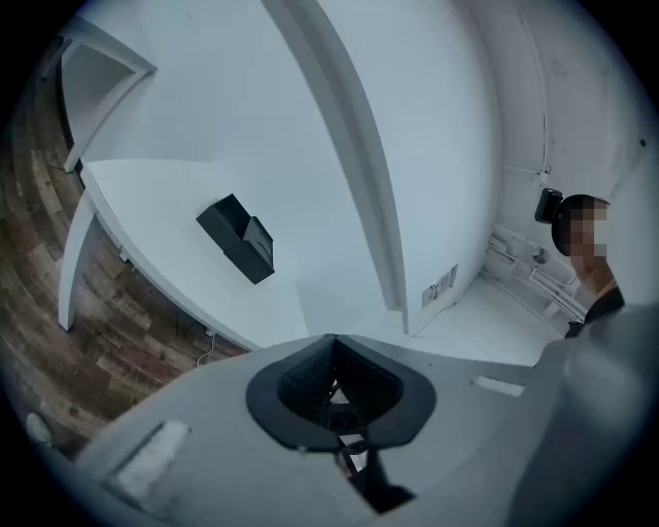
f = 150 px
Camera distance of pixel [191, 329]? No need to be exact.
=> 804 millimetres.
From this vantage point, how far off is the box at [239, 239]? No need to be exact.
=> 380 millimetres.
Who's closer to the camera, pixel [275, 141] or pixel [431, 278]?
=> Pixel [275, 141].
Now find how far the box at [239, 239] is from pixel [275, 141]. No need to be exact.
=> 488 millimetres.
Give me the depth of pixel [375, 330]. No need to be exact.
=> 1635 millimetres.
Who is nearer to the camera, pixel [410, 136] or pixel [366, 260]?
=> Pixel [410, 136].
